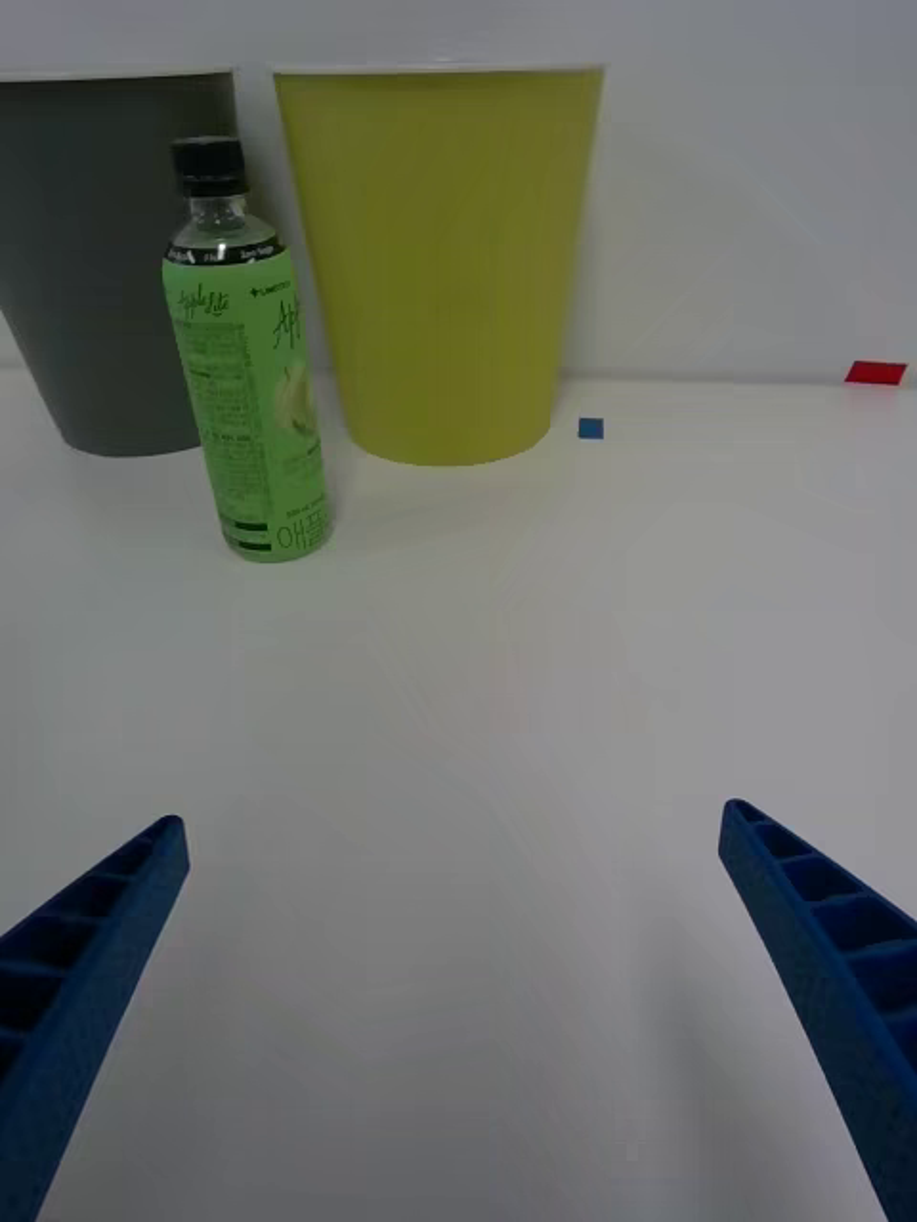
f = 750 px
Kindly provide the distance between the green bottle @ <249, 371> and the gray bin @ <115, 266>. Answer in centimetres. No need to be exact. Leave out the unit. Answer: 18
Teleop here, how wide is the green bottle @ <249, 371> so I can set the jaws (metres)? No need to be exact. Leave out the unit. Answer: 0.06
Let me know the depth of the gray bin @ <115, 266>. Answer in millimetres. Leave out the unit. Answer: 461
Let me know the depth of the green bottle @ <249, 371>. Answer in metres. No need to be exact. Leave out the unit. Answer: 0.36
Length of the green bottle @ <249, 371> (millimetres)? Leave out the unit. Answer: 206
